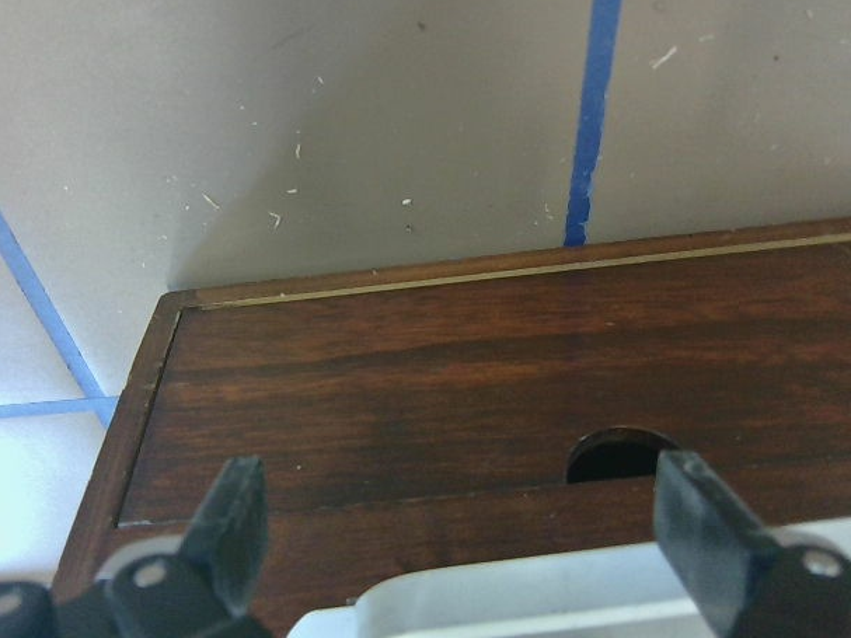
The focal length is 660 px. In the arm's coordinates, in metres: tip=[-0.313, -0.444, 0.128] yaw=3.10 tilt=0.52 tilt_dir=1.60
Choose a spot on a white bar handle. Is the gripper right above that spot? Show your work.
White bar handle: pixel (513, 596)
Where the gripper would land: (432, 177)
Error right in the picture ≈ 0.011 m
Error up in the picture ≈ -0.028 m
Picture right, in the arm's axes = (cos(yaw), sin(yaw)) = (cos(3.10), sin(3.10)) = (-0.999, 0.042)
Picture up, in the arm's axes = (-sin(yaw), cos(yaw)) = (-0.042, -0.999)
Move = error right · picture right + error up · picture up = 0.011 · (-0.999, 0.042) + (-0.028) · (-0.042, -0.999) = (-0.010, 0.028) m
New position = tip + move = (-0.313, -0.444) + (-0.010, 0.028) = (-0.323, -0.416) m
Distance to move = √((-0.010)² + 0.028²) = 0.030 m
Lined up (within 0.02 m)? 0.030 ≥ 0.02, so no
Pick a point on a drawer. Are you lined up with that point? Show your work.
Drawer: pixel (417, 386)
Where the gripper would land: (432, 177)
Error right in the picture ≈ -0.009 m
Error up in the picture ≈ -0.042 m
Picture right, in the arm's axes = (cos(yaw), sin(yaw)) = (cos(3.10), sin(3.10)) = (-0.999, 0.042)
Picture up, in the arm's axes = (-sin(yaw), cos(yaw)) = (-0.042, -0.999)
Move = error right · picture right + error up · picture up = -0.009 · (-0.999, 0.042) + (-0.042) · (-0.042, -0.999) = (0.011, 0.042) m
New position = tip + move = (-0.313, -0.444) + (0.011, 0.042) = (-0.302, -0.402) m
Distance to move = √(0.011² + 0.042²) = 0.043 m
Lined up (within 0.02 m)? 0.043 ≥ 0.02, so no
